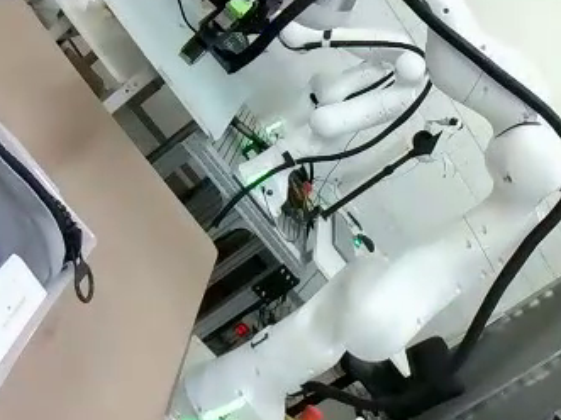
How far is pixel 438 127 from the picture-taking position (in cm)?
221.6

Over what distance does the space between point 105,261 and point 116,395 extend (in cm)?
19.6

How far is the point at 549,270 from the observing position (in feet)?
11.465

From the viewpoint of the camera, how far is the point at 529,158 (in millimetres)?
786

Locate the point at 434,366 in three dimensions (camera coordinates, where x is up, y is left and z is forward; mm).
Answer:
(-656, -644, 2459)

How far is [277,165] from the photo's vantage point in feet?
6.370

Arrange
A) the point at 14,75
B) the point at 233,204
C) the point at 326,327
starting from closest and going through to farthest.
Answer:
the point at 14,75, the point at 326,327, the point at 233,204

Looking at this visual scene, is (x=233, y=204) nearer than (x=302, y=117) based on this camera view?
Yes

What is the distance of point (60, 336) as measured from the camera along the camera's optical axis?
0.597 meters

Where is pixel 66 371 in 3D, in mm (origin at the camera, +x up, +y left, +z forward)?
(-158, 216, 575)

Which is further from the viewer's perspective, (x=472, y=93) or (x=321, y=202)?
(x=321, y=202)

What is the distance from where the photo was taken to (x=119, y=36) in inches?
74.48

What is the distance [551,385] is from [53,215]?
11.261 feet

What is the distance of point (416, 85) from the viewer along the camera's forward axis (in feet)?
5.947

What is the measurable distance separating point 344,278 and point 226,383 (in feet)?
0.839

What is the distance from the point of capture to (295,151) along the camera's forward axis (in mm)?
1944

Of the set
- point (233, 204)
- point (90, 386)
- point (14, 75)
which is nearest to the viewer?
point (90, 386)

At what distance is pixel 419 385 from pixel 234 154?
3.917ft

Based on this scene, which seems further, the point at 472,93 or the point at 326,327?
the point at 326,327

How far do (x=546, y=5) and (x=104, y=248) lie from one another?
283.2cm

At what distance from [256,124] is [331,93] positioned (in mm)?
330

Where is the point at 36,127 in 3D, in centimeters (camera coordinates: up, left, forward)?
(11.4, 33.1, 78.6)

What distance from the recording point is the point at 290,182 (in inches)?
85.68
